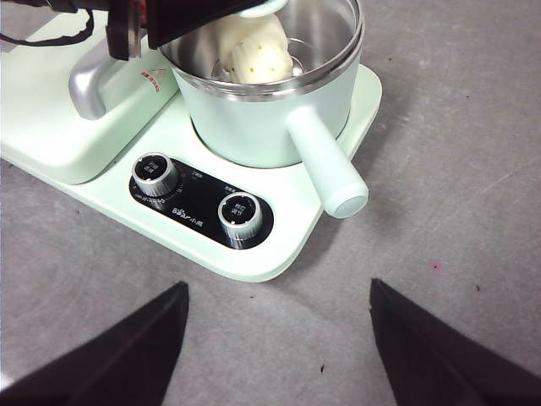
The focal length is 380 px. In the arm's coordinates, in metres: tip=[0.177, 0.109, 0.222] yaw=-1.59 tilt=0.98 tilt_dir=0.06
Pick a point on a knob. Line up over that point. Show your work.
Knob: pixel (239, 209)
Spot straight below the gripper: (305, 395)
Offset right in the image ≈ -0.043 m
Offset up in the image ≈ 0.117 m
Image right, in the arm's axes = (cos(yaw), sin(yaw)) = (cos(-1.59), sin(-1.59)) = (-0.019, -1.000)
Image up, in the arm's axes = (-sin(yaw), cos(yaw)) = (1.000, -0.019)
Move = offset right × image right + offset up × image up = -0.043 × (-0.019, -1.000) + 0.117 × (1.000, -0.019) = (0.118, 0.041) m
Target = tip + move = (0.177, 0.109) + (0.118, 0.041) = (0.295, 0.150) m
Distance to move = √(0.118² + 0.041²) = 0.125 m
Lined up to begin with (within 0.02 m)? 0.125 ≥ 0.02, so no
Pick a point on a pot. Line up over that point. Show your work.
Pot: pixel (282, 123)
Spot straight below the gripper: (305, 395)
Offset right in the image ≈ -0.006 m
Offset up in the image ≈ 0.166 m
Image right, in the arm's axes = (cos(yaw), sin(yaw)) = (cos(-1.59), sin(-1.59)) = (-0.019, -1.000)
Image up, in the arm's axes = (-sin(yaw), cos(yaw)) = (1.000, -0.019)
Move = offset right × image right + offset up × image up = -0.006 × (-0.019, -1.000) + 0.166 × (1.000, -0.019) = (0.166, 0.003) m
Target = tip + move = (0.177, 0.109) + (0.166, 0.003) = (0.343, 0.112) m
Distance to move = √(0.166² + 0.003²) = 0.166 m
Lined up to begin with (within 0.02 m)? 0.166 ≥ 0.02, so no
